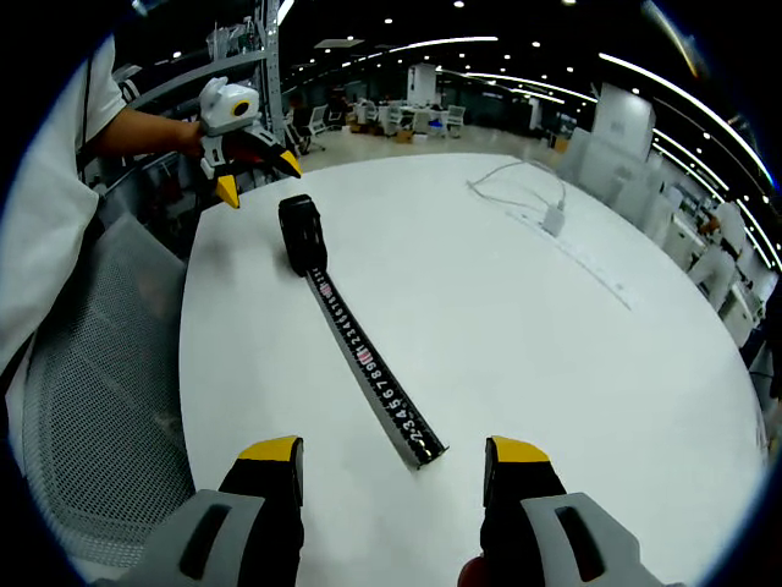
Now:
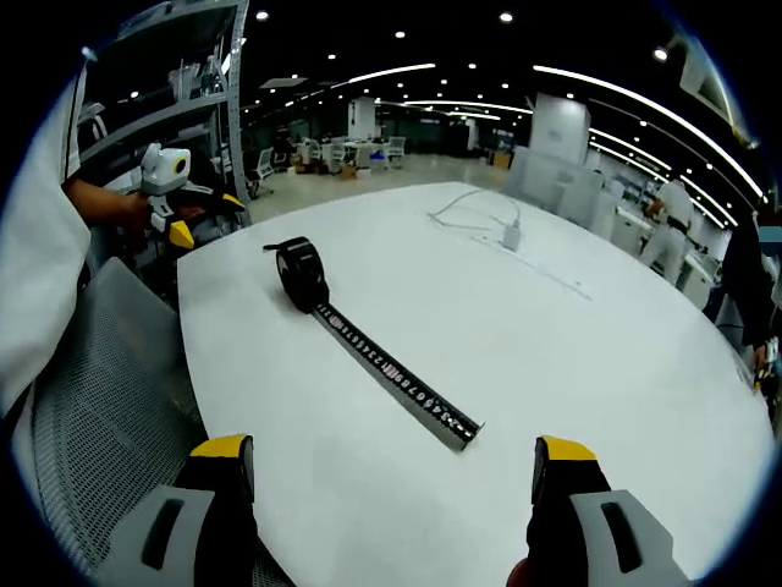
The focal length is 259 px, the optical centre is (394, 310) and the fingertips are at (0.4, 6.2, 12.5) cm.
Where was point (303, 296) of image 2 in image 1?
[297, 257]
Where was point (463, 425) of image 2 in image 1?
[426, 440]
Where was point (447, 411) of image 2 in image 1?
[413, 419]
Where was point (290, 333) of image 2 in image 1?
[281, 297]
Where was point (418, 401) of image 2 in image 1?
[383, 399]
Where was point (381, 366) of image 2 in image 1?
[357, 348]
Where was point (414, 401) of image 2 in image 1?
[379, 398]
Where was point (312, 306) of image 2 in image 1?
[306, 269]
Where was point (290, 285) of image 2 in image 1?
[290, 245]
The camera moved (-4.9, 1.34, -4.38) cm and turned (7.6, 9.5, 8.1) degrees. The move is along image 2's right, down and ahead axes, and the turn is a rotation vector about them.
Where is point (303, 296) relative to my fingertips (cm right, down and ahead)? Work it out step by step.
Match in image 1: (297, 257)
Lens distortion: small
Without the rotation = (297, 257) rotated by (-7.6, -9.5, -8.1) degrees = (242, 307)
Disparity in x = 242 - 303 = -61 px
Pixels from centre = 242 - 394 = -152 px
Depth = (focal length × move right - pixels from centre × move ahead) / disparity = (259 × (-4.9) - (-152) × (-4.38)) / (-61) = (-1269.1 - 665.76) / (-61) = -1934.86 / (-61) = 31.7 cm
Right of the camera ≈ -11.6 cm
Down from the camera ≈ -1.7 cm
Offset = (right, down, depth) - fingertips = (-11.6, -1.7, 31.7) - (0.4, 6.2, 12.5) = (-12.0, -7.9, 19.2) cm
Between the fingers? no
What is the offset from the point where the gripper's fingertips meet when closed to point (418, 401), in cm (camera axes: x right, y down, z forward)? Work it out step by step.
Match in image 1: (383, 399)
Lens distortion: small
Without the rotation = (383, 399) rotated by (-7.6, -9.5, -8.1) degrees = (354, 445)
Disparity in x = 354 - 418 = -64 px
Pixels from centre = 354 - 394 = -40 px
Depth = (focal length × move right - pixels from centre × move ahead) / disparity = (259 × (-4.9) - (-40) × (-4.38)) / (-64) = (-1269.1 - 175.2) / (-64) = -1444.3 / (-64) = 22.6 cm
Right of the camera ≈ 2.2 cm
Down from the camera ≈ 8.3 cm
Offset = (right, down, depth) - fingertips = (2.2, 8.3, 22.6) - (0.4, 6.2, 12.5) = (1.8, 2.1, 10.1) cm
Between the fingers? no
